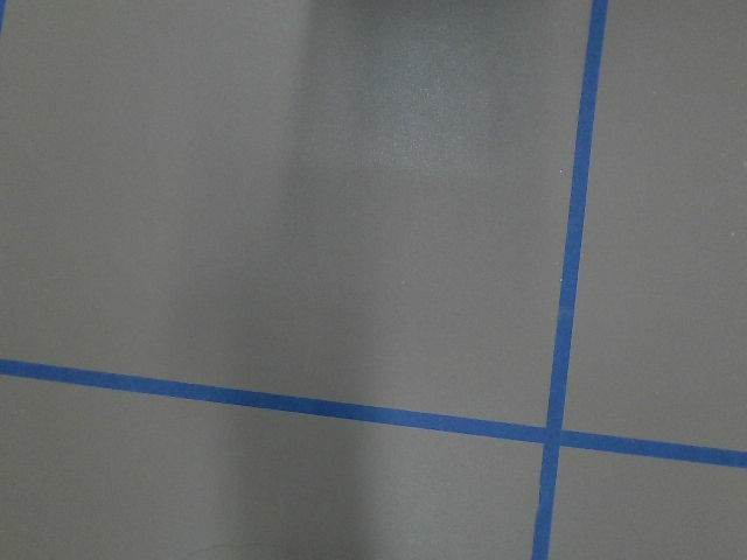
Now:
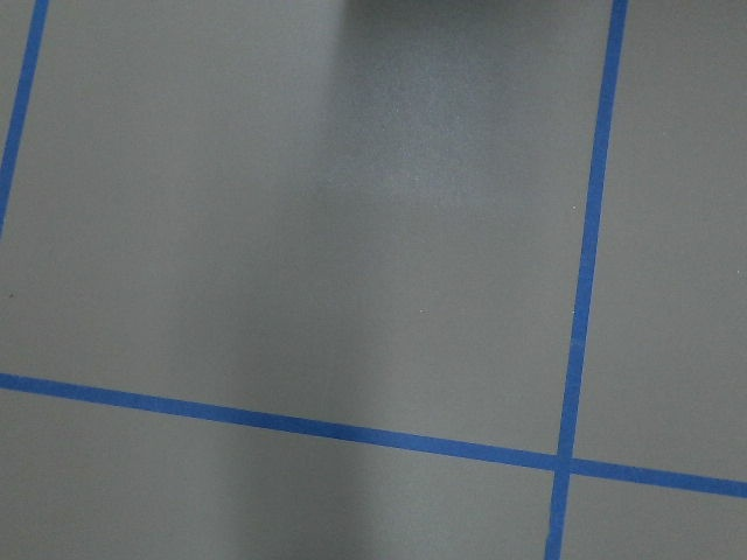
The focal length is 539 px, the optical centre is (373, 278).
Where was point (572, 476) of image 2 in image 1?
[562, 448]
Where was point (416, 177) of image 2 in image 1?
[396, 145]
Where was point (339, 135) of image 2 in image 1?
[315, 103]
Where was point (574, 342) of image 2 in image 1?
[563, 311]
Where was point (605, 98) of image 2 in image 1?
[591, 57]
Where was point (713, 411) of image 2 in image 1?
[708, 379]
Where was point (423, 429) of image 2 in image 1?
[408, 404]
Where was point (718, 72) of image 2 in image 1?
[709, 27]
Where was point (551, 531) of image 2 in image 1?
[541, 505]
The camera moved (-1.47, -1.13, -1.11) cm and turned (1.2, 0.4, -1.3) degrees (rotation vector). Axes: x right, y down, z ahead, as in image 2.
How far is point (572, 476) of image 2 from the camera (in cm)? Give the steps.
Same point in image 1: (562, 448)
Lens distortion: small
Corrected for the turn = (562, 448) rotated by (-1.2, -0.4, 1.3) degrees = (555, 464)
Parallax in x = 555 − 572 = -17 px
Pixels from centre = 555 − 373 = 182 px
Depth = (focal length × move right − pixels from centre × move ahead) / parallax = (539 × (-1.47) − 182 × (-1.11)) / (-17) = (-792.33 − (-202.02)) / (-17) = -590.31 / (-17) = 34.7 cm
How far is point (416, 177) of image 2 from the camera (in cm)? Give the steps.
Same point in image 1: (396, 145)
Lens distortion: small
Corrected for the turn = (396, 145) rotated by (-1.2, -0.4, 1.3) degrees = (395, 157)
Parallax in x = 395 − 416 = -21 px
Pixels from centre = 395 − 373 = 22 px
Depth = (focal length × move right − pixels from centre × move ahead) / parallax = (539 × (-1.47) − 22 × (-1.11)) / (-21) = (-792.33 − (-24.42)) / (-21) = -767.91 / (-21) = 36.6 cm
